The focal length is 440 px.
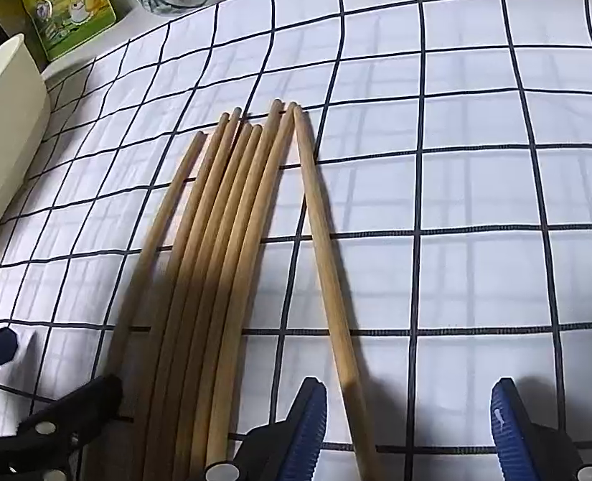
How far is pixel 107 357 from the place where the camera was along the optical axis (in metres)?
0.182

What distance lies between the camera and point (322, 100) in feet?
0.713

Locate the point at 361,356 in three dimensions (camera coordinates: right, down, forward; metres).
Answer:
(0.021, 0.038, 0.141)

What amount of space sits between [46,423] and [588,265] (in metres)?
0.194

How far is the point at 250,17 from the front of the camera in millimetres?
272

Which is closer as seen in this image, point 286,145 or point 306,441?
point 306,441

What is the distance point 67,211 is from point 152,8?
182 millimetres

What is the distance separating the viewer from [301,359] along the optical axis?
14.8cm

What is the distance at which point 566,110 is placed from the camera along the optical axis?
0.534ft

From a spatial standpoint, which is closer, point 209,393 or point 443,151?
point 209,393

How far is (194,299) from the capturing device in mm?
176

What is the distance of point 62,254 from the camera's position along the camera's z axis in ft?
0.771

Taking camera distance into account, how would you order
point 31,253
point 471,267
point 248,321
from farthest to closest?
1. point 31,253
2. point 248,321
3. point 471,267

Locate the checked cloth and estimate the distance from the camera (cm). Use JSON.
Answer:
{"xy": [550, 161], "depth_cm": 15.2}

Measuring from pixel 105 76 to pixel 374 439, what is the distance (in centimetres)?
34.1

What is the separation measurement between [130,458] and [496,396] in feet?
0.449

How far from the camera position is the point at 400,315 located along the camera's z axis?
14.3 cm

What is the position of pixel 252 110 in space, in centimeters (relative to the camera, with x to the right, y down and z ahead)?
(-2.6, -7.0, 23.4)
